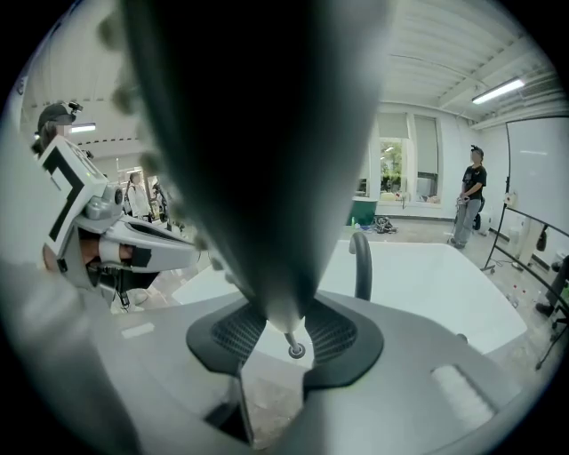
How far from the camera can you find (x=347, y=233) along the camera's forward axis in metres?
2.245

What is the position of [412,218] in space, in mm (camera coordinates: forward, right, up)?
(2507, 2971, 210)

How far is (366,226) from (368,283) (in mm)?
2598

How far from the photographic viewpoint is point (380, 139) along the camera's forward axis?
7.674ft

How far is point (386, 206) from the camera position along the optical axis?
105.23 inches

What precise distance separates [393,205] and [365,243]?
11.094ft

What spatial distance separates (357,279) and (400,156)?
3.736 m

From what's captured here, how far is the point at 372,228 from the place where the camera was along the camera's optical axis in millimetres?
2222

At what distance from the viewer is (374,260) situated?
2.447 feet

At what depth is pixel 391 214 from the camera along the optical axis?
2676 millimetres

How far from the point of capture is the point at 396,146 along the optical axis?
7.472 feet

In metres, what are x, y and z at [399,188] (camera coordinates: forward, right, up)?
(2.621, 2.719, 0.918)

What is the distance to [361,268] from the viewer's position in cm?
17.5

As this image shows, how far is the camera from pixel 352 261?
804 millimetres

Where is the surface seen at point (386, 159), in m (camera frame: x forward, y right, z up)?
(2.489, 2.290, 1.549)
